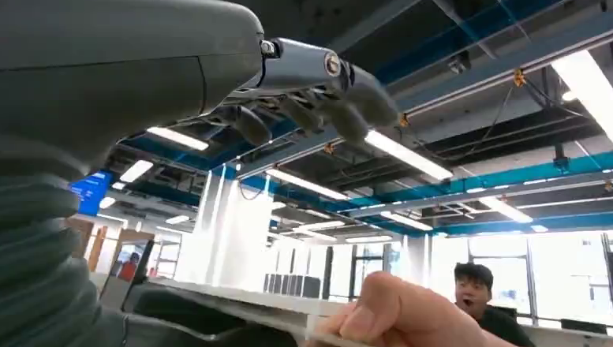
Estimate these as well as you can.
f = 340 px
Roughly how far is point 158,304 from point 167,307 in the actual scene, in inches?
about 0.7 inches
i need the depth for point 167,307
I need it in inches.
about 23.5 inches
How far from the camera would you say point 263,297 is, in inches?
about 17.3 inches
